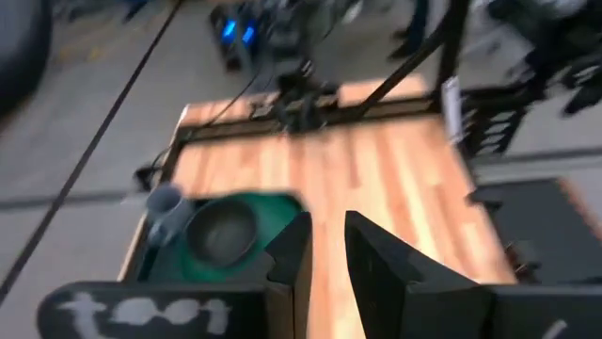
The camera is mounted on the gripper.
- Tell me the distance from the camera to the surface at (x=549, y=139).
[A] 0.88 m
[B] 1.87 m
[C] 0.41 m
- B
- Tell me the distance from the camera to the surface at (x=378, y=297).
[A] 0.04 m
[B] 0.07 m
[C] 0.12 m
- B
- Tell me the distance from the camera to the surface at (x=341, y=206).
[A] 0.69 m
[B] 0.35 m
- A
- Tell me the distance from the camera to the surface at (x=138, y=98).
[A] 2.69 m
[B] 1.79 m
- A
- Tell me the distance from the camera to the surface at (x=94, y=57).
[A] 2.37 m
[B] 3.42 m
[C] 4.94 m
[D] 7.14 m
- B
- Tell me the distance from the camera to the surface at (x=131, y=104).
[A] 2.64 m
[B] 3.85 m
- A
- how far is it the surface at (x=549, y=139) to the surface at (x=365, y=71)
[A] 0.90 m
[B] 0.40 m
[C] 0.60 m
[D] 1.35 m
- D
